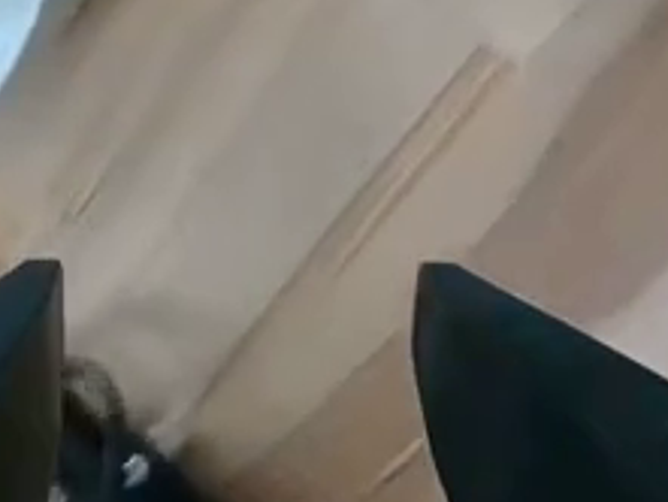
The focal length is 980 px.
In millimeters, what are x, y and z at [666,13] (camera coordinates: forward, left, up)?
(234, -75, 55)

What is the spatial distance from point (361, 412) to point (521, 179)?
8.2 cm

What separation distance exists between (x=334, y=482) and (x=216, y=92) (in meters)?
0.119

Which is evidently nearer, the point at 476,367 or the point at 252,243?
the point at 476,367

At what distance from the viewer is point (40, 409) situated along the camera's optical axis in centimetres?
8.8

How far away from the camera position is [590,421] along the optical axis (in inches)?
2.99

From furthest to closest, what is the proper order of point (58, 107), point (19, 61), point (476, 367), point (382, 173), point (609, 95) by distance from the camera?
point (58, 107) → point (382, 173) → point (609, 95) → point (19, 61) → point (476, 367)

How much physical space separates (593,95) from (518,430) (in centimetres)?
17.2

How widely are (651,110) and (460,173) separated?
0.047 meters

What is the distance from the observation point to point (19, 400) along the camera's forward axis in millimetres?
80

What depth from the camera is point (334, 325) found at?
0.285 m

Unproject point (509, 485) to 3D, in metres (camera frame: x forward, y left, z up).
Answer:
(0.089, -0.014, -0.020)

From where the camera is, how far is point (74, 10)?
0.257 meters

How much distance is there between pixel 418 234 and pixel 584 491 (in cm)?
19.2

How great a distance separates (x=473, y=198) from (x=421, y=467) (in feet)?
0.261

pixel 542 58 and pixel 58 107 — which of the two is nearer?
pixel 542 58

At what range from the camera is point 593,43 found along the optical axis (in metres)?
0.240

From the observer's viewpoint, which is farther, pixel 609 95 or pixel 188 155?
pixel 188 155

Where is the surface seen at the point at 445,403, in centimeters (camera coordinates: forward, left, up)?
(10.0, -1.0, -1.5)

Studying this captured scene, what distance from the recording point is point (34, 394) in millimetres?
85

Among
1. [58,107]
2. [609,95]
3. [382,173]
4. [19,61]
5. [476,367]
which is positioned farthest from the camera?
[58,107]

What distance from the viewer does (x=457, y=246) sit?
26.6cm

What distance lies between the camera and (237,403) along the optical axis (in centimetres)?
30.3
